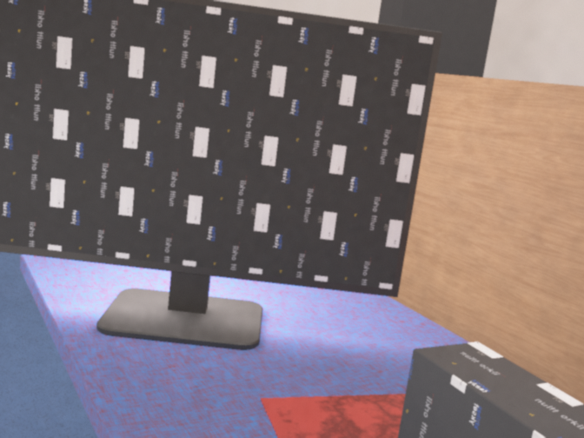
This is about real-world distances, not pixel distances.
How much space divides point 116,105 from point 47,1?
6.08 inches

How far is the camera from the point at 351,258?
91.0 cm

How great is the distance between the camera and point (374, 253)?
90.8cm

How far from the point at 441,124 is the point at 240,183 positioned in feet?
2.098

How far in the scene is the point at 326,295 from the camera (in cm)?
111.9

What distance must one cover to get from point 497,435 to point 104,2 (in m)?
0.712

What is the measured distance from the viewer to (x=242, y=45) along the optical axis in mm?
846

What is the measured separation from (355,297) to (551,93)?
1.650 feet

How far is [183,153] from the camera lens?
0.875 meters

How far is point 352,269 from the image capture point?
91.3cm

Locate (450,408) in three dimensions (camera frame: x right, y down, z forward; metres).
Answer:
(0.102, 0.122, 0.410)

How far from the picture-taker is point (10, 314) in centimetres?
241.2

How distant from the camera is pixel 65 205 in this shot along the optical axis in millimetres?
889

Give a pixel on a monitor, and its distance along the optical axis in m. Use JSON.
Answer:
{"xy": [200, 150], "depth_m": 0.875}

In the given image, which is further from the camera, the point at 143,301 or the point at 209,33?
the point at 143,301

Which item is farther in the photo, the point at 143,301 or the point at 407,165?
the point at 143,301

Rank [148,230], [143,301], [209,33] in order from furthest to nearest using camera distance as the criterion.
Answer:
[143,301], [148,230], [209,33]

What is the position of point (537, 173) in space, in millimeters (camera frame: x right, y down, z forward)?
(446, -83, 1153)
